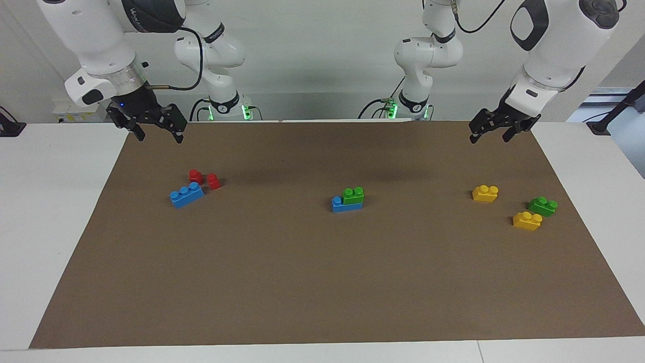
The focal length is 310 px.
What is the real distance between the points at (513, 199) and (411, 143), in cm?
39.2
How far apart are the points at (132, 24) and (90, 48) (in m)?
0.092
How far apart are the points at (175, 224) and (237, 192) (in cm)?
21.2
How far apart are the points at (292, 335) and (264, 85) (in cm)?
145.9
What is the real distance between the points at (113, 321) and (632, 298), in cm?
141.8
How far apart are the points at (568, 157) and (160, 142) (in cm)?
154.0
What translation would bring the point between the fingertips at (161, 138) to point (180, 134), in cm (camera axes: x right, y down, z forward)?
5.5, -0.6, -2.3
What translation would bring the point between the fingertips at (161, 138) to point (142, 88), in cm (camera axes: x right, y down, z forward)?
3.6, -7.6, -13.8
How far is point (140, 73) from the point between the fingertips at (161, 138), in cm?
19.3
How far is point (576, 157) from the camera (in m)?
1.173
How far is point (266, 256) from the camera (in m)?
0.916
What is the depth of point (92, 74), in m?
0.518
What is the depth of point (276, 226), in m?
0.971
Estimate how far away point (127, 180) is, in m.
1.061
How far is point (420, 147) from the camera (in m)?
1.167
